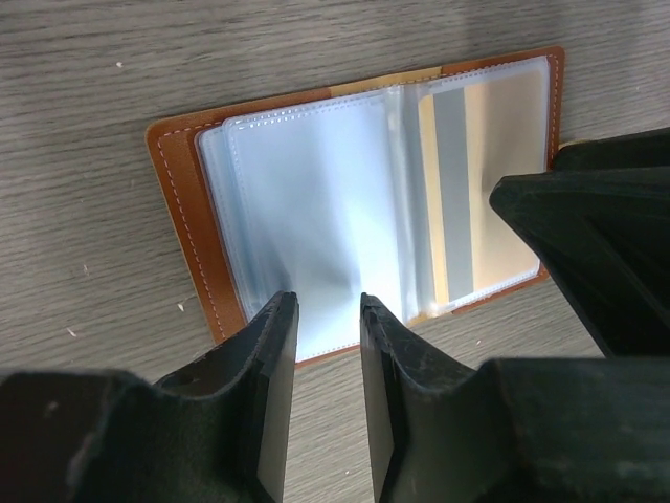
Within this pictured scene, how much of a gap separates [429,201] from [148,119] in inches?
3.95

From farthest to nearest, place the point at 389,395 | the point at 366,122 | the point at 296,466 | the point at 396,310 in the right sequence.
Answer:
the point at 296,466 → the point at 396,310 → the point at 366,122 → the point at 389,395

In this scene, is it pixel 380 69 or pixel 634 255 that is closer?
pixel 634 255

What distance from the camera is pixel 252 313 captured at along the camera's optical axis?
0.148 m

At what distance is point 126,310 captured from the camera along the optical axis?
0.137m

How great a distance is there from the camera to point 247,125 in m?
0.125

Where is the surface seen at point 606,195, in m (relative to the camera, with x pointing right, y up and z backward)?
(0.077, 0.017, -0.115)

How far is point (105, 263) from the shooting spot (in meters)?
0.130

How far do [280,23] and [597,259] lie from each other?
0.121 m

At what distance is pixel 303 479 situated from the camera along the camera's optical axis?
195mm

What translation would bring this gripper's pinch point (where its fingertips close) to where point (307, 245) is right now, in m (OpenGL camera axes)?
(-0.007, 0.021, 0.004)

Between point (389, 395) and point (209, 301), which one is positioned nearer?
point (389, 395)

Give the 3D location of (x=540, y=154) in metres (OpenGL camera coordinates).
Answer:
(0.086, 0.041, -0.171)

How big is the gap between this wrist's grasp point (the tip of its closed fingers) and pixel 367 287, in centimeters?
2.0

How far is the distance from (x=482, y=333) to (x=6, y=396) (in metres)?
0.203

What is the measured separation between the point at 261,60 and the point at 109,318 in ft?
0.319

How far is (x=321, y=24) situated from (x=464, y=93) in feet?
0.184

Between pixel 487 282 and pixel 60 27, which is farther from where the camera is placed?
pixel 487 282

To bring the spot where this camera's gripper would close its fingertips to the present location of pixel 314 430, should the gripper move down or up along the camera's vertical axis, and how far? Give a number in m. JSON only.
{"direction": "down", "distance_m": 0.062}

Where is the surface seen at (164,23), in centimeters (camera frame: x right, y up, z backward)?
(-4.8, 6.5, -11.4)

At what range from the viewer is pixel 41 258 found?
0.123 metres

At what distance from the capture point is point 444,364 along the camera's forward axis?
8.2 cm

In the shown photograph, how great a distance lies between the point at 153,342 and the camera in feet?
0.475

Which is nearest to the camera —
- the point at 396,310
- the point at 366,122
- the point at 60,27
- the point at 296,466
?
the point at 60,27

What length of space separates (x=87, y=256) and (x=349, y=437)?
140 mm

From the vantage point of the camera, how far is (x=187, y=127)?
0.123m

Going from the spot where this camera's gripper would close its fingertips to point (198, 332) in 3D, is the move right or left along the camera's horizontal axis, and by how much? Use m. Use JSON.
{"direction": "left", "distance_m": 0.047}
